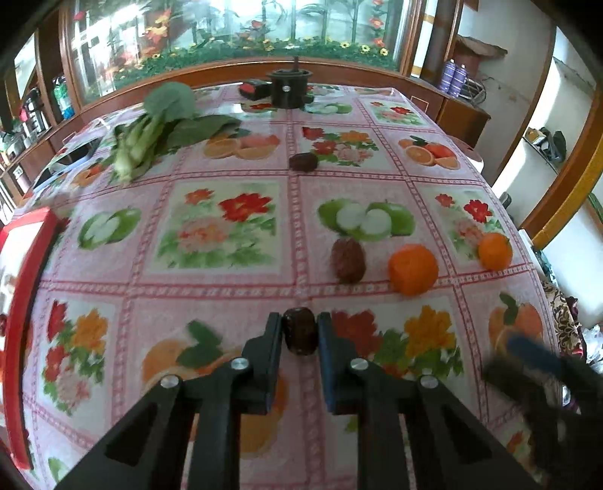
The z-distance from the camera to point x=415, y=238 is 17.3 centimetres.
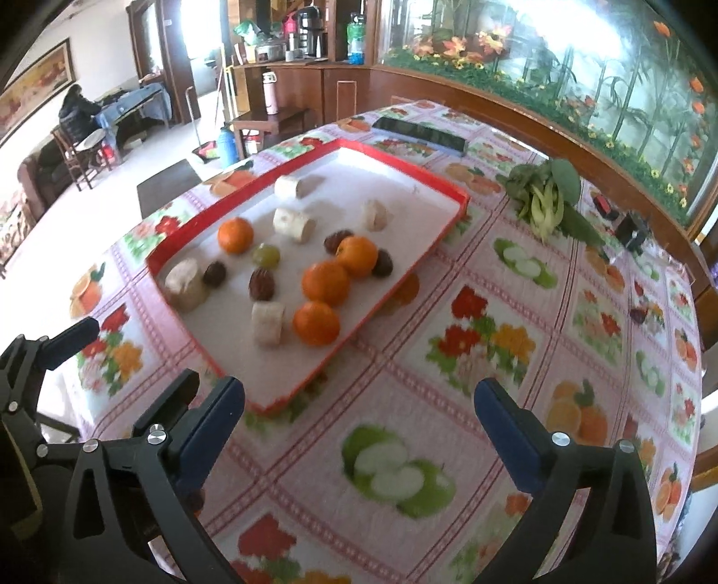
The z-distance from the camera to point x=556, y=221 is 26.8 centimetres.
